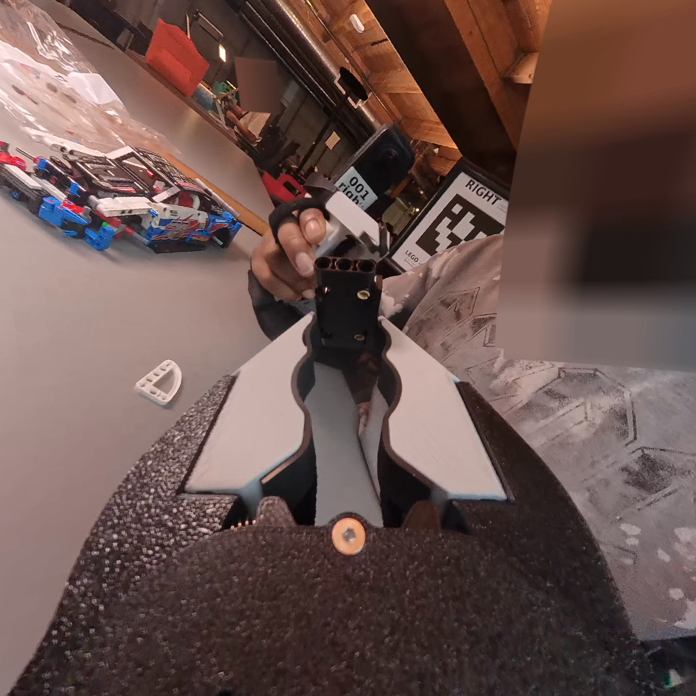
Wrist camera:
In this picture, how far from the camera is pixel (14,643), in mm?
102 mm
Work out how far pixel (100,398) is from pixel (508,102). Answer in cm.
506.4 cm
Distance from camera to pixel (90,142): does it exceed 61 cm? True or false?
False
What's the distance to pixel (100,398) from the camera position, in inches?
7.1 in
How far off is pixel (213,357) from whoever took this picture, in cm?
27.5 cm
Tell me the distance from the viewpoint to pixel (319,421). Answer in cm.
31.3 cm
